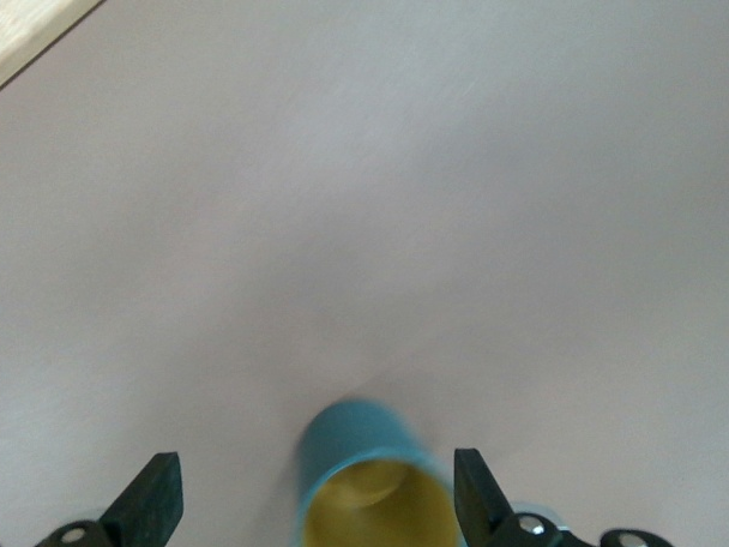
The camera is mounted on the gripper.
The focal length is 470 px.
> Calculate the tool-frame translation, excluding approach, that aligns the gripper with the cup. Give it in cm. Reply in plain English.
Shift 2.9cm right and 9.9cm down.
> Report the distance the cup lies ahead of the fingertips along the gripper's heading. Give it in cm. Reply in plain English.
11.9cm ahead.
